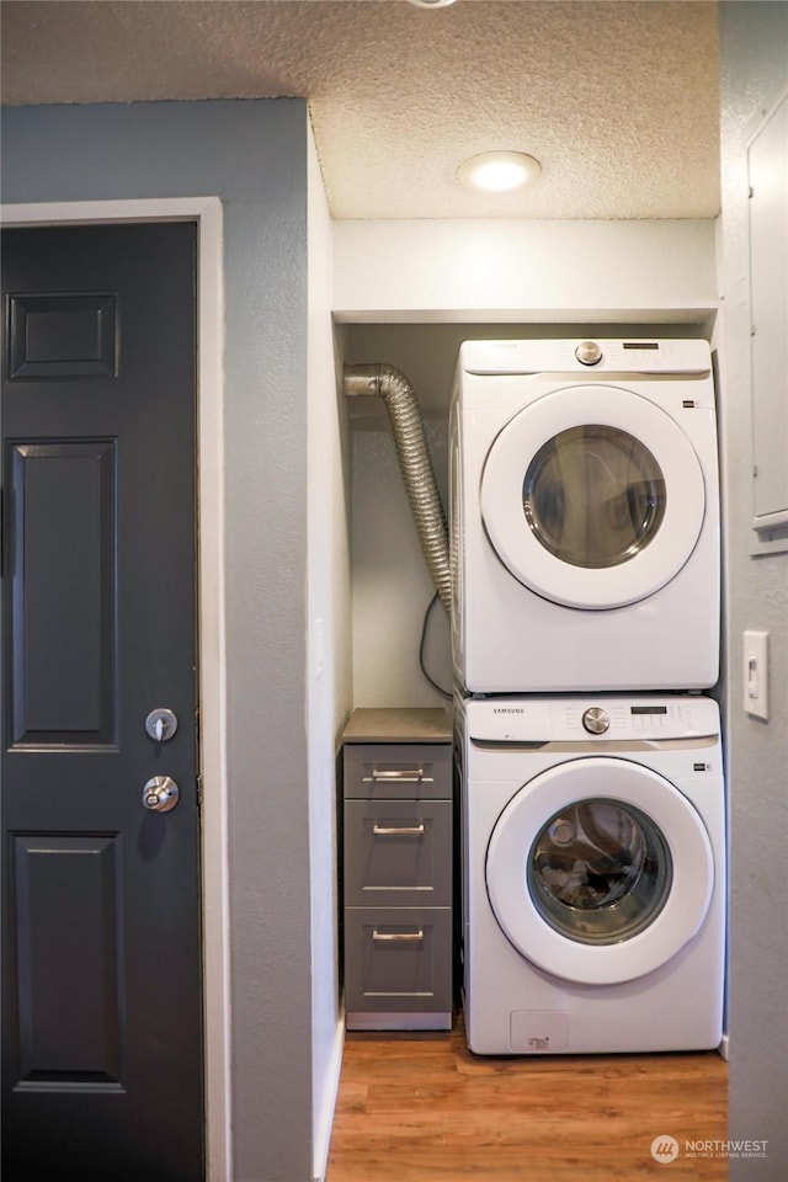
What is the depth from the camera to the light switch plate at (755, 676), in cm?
111.3
